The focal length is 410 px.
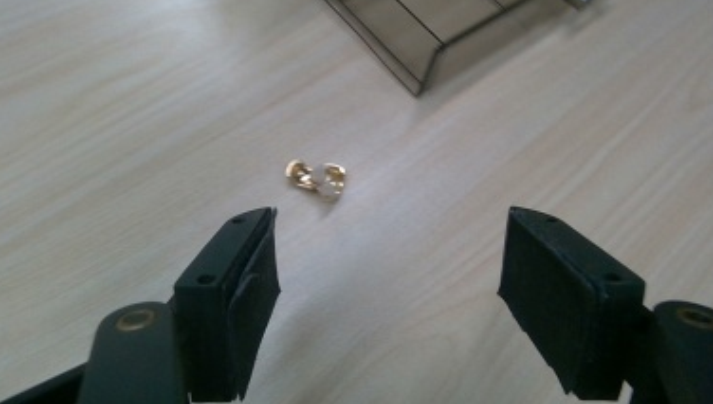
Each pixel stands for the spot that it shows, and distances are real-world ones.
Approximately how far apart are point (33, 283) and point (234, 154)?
8.4cm

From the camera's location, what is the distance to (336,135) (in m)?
0.177

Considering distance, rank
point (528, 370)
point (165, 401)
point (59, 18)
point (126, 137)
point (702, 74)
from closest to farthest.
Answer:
point (165, 401), point (528, 370), point (126, 137), point (59, 18), point (702, 74)

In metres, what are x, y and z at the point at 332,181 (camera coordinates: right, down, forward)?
(-0.010, -0.008, 0.167)

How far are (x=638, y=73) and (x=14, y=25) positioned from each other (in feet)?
0.983

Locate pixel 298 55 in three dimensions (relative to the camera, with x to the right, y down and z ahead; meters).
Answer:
(-0.027, -0.068, 0.193)

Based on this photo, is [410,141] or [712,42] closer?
[410,141]

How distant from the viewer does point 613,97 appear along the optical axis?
202 mm

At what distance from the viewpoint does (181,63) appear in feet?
0.608

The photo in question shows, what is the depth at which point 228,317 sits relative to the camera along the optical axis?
0.070 metres

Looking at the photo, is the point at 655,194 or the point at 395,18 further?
the point at 395,18

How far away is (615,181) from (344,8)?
151 millimetres

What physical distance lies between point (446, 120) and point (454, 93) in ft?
0.053

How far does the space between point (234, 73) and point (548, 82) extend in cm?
15.0

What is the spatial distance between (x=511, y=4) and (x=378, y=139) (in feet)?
0.272

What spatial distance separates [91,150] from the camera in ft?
0.537

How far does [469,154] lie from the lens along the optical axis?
0.179 m

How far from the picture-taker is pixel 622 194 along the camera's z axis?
177mm

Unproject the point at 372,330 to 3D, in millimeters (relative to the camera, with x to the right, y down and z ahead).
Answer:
(6, 45, 144)

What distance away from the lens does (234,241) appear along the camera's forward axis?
0.084m

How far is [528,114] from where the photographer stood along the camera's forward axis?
7.55 inches

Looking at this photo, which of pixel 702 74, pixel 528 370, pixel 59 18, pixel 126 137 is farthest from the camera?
pixel 702 74

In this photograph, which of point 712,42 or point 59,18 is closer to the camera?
point 59,18
